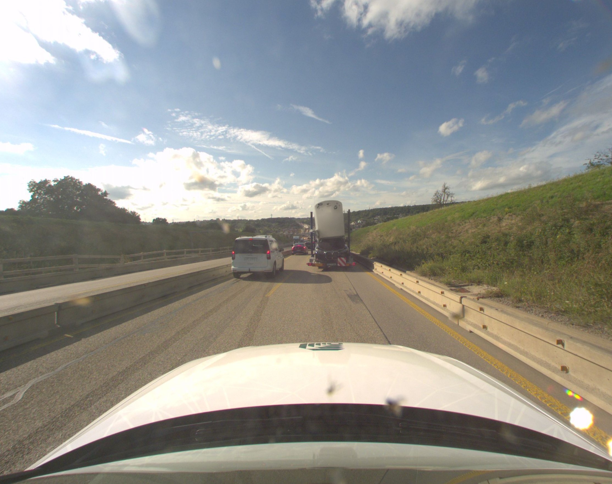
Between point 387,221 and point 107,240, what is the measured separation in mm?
64841

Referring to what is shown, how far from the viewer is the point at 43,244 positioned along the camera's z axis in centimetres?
4699

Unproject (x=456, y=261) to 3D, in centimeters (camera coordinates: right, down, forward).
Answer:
(587, 76, 1019)

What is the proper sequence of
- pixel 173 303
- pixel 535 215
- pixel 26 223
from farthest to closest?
pixel 26 223, pixel 535 215, pixel 173 303

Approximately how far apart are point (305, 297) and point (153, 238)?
279ft

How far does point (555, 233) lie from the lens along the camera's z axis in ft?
37.6

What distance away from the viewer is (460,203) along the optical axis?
3349 centimetres

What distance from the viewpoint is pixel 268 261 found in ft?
35.8

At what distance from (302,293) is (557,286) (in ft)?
21.2

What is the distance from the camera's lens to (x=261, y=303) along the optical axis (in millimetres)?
6854

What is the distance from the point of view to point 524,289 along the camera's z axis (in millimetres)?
5844

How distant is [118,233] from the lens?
6858 cm

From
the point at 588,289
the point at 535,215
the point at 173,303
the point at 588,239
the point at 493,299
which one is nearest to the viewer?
the point at 588,289

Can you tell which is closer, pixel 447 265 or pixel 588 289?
pixel 588 289

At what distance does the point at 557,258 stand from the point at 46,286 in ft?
60.8

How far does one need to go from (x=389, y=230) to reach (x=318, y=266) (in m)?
37.7

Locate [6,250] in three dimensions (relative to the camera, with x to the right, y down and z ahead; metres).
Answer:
(-42.81, 1.12, 40.29)

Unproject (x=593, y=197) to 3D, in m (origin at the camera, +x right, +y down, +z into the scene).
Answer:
(14.53, -2.21, 12.82)

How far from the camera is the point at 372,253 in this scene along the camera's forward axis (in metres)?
23.5

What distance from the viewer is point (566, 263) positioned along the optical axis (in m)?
7.36

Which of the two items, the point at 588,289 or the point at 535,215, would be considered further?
the point at 535,215

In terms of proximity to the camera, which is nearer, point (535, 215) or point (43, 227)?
point (535, 215)

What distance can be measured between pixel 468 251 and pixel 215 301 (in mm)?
11756
